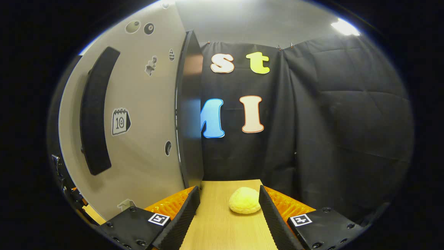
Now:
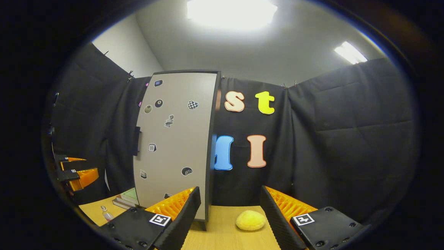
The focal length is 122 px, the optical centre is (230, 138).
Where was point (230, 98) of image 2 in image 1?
[216, 60]
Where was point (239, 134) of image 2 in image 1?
[229, 96]
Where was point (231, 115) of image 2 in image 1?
[218, 77]
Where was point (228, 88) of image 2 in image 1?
[214, 51]
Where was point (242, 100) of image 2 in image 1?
[231, 61]
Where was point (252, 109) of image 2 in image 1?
[243, 69]
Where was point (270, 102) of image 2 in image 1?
[264, 62]
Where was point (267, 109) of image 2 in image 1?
[260, 68]
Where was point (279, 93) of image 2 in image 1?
[274, 55]
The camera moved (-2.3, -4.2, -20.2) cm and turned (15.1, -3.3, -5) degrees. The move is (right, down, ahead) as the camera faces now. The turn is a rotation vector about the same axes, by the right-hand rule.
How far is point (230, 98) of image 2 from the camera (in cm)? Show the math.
Match in image 1: (216, 60)
Lens distortion: too large to triangulate
Depth by eye ~ 114.5 cm
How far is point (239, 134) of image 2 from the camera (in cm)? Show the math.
Match in image 1: (229, 96)
Lens distortion: too large to triangulate
Depth by eye ~ 106.3 cm
